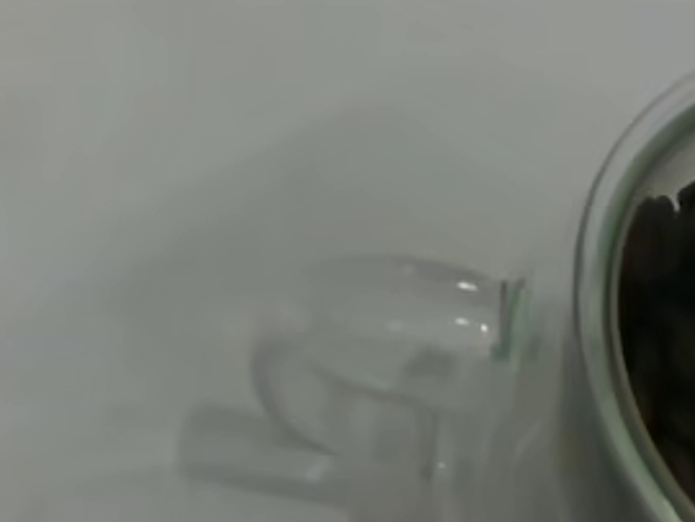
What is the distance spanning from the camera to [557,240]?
286mm

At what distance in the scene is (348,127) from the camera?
0.950 feet

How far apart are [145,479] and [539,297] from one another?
78 mm

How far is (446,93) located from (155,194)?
60 mm

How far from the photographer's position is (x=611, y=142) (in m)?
0.299

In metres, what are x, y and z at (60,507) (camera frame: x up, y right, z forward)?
(-0.038, -0.044, 0.243)

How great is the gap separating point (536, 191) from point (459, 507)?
0.066m

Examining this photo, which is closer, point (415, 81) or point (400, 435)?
point (400, 435)

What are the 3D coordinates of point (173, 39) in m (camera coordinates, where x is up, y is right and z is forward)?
(0.040, -0.031, 0.290)

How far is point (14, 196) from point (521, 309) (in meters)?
0.089

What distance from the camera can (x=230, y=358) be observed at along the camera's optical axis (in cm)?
26.1

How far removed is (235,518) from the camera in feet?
0.813

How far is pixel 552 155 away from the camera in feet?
0.967

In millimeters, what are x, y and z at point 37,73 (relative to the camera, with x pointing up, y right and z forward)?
(33, -54, 282)

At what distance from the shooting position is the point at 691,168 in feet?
0.697

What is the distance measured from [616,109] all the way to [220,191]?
8.0 centimetres

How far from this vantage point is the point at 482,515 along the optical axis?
0.839 feet

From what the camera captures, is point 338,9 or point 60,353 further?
point 338,9

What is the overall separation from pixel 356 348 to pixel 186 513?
4.2 cm

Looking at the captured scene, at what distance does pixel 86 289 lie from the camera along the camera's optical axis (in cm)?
26.3

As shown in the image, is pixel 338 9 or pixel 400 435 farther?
pixel 338 9
